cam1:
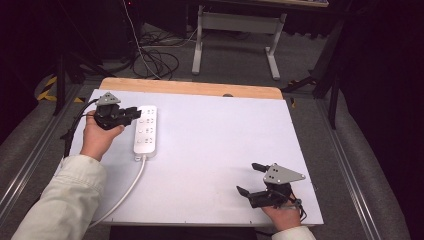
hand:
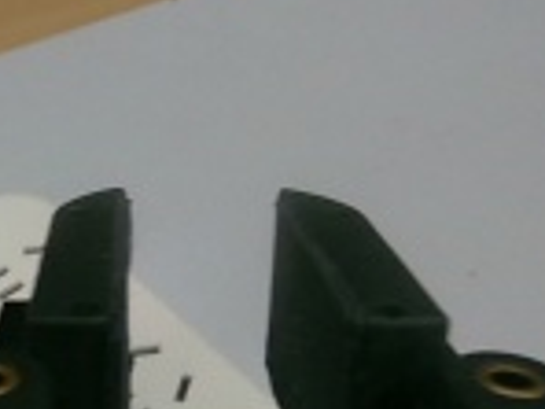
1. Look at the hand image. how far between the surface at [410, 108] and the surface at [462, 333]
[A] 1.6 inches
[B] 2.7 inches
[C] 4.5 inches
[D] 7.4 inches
C
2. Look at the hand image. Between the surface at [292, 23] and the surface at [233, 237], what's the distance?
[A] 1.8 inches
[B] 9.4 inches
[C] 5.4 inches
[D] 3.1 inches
C
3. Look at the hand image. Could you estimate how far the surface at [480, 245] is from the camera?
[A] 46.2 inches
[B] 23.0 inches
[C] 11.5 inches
C
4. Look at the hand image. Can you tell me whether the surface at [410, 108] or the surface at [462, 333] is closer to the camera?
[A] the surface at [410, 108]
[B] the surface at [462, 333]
B
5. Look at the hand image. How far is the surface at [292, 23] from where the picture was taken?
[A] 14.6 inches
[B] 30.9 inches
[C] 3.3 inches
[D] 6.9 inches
A
